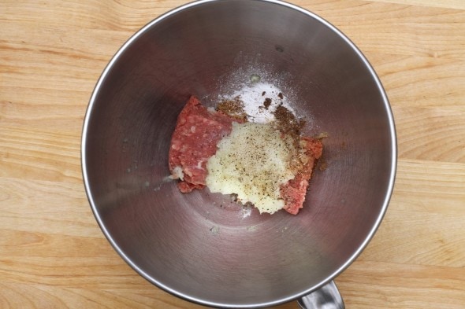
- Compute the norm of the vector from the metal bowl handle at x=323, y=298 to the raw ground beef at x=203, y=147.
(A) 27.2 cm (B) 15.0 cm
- B
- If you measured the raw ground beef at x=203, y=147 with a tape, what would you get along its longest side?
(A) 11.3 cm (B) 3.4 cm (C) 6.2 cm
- A
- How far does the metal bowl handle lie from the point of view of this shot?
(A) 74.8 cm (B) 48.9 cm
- B
